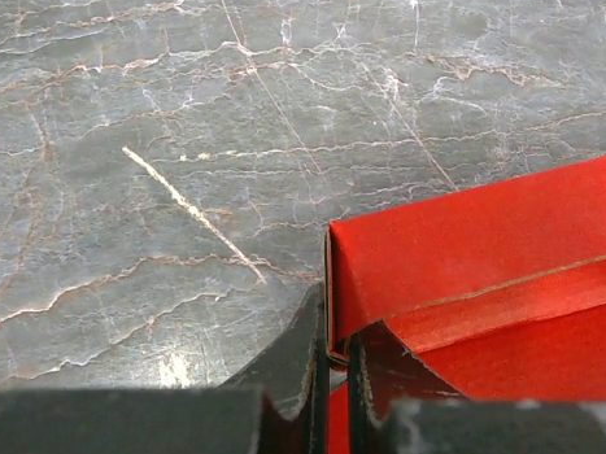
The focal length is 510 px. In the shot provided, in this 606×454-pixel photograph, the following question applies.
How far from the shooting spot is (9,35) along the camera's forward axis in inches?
7.71

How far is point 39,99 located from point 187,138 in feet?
0.178

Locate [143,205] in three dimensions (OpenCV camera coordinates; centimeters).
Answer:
(-5.5, -0.7, 18.2)

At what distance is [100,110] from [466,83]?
5.43 inches

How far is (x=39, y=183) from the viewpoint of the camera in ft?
0.600

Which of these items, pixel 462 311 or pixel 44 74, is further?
pixel 44 74

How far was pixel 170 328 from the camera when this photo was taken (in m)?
0.172

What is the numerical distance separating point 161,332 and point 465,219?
0.372 ft

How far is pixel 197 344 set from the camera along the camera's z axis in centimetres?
17.1

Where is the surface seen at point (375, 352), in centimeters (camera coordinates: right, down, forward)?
(1.4, 2.4, 9.5)

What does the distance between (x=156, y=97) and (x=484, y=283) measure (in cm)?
14.4

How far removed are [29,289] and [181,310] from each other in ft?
0.163

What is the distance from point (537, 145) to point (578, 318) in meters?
0.067

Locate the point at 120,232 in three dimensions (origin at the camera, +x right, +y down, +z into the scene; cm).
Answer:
(-6.2, 0.2, 18.0)

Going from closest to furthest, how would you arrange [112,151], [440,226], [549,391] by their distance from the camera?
[440,226]
[549,391]
[112,151]

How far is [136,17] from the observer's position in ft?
0.654

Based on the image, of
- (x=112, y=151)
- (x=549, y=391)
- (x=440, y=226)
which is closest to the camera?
(x=440, y=226)

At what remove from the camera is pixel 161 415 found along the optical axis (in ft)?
0.110

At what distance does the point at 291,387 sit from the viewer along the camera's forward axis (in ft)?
0.260

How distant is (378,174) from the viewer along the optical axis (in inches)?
7.36

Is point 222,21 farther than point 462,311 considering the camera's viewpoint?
Yes

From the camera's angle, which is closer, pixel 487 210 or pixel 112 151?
pixel 487 210

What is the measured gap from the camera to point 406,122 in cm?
19.2
